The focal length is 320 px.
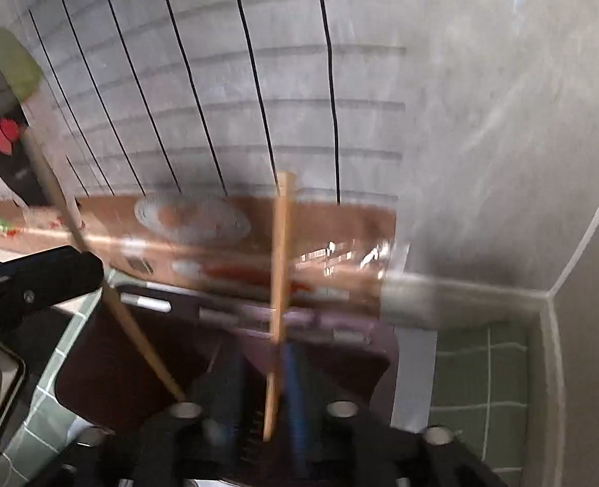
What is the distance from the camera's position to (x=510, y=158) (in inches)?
5.79

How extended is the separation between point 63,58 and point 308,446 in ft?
0.879

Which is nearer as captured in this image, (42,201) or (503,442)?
(503,442)

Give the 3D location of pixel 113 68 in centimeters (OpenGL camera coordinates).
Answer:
(-11.7, 11.9, -16.0)

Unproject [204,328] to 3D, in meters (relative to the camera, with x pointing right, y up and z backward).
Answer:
(-0.052, -0.047, -0.168)

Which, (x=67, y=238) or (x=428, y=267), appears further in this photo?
(x=67, y=238)

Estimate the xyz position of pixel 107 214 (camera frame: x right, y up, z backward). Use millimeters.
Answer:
(-191, 32, -278)

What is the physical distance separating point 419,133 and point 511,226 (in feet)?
0.296

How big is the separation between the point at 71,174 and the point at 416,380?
36.2cm

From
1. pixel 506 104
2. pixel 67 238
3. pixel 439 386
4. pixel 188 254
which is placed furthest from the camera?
pixel 67 238

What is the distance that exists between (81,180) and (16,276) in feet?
0.705

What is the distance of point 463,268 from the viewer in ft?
0.706

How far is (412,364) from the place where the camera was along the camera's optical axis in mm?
237

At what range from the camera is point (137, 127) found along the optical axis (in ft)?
0.638

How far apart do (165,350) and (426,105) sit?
0.222m

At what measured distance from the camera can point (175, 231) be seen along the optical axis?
270mm

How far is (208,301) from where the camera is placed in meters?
0.177

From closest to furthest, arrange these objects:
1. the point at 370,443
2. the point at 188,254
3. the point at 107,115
the point at 370,443, the point at 107,115, the point at 188,254

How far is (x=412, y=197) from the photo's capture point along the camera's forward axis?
187 mm

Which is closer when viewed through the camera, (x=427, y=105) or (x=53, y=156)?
(x=427, y=105)

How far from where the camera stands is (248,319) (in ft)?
0.543

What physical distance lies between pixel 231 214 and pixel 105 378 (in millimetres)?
151

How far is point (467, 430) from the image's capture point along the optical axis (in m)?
0.180
